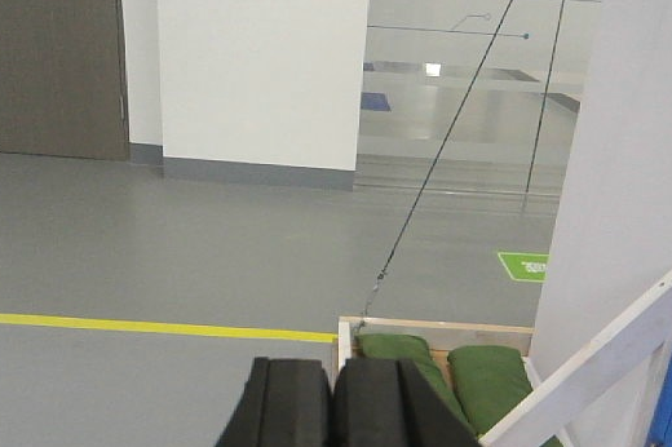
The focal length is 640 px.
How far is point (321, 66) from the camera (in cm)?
300.8
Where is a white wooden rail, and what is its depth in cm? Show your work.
Location: (632, 337)
Endpoints: (578, 352), (609, 387)
Size in pixels = √((609 - 578)² + (387 - 352)²) = 47 px
Real size ≈ 8.3 cm
Depth = focal length × real size / size in pixels = 640 × 8.3 / 47 = 113.0 cm
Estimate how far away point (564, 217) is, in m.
1.569
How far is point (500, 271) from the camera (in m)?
2.439
